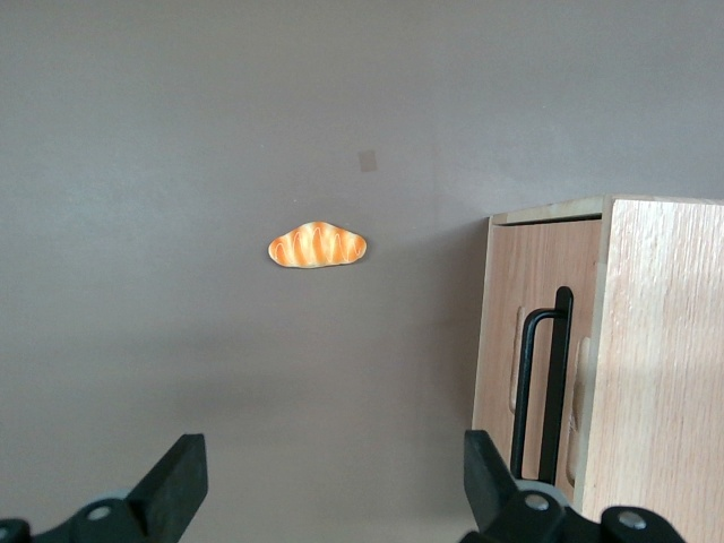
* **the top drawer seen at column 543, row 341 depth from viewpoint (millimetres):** 431
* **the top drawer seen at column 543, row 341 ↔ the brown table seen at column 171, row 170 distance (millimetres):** 540
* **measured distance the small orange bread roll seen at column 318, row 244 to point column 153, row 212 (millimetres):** 250
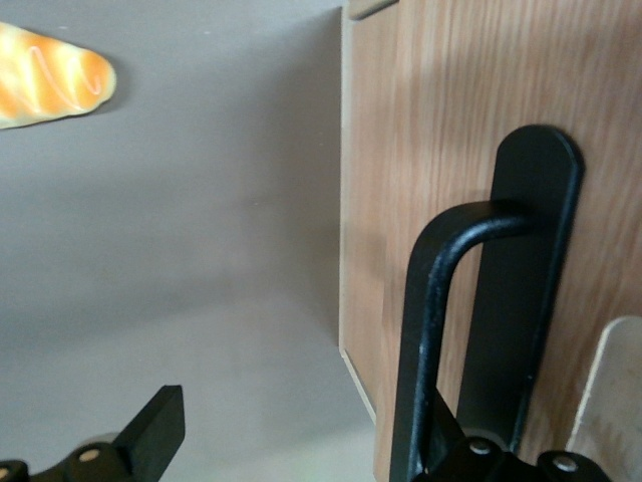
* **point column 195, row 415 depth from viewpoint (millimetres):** 414
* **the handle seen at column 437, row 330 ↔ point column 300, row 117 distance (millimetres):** 263
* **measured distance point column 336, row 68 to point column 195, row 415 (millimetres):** 373
